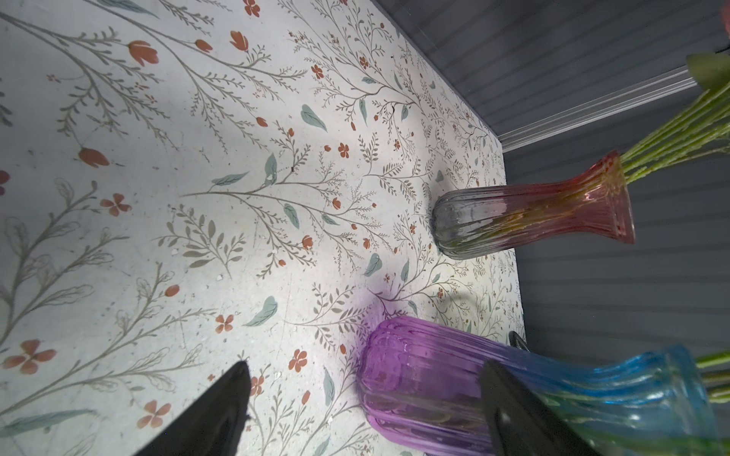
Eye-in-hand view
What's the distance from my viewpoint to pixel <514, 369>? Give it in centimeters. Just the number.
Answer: 18.8
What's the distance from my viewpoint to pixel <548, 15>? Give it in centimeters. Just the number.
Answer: 44.1
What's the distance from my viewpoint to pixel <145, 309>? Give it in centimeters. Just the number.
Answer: 15.0
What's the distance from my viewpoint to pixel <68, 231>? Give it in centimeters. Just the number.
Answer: 13.3
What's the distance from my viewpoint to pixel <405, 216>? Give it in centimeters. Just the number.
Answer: 35.4
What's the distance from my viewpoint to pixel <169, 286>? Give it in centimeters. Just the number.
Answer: 16.0
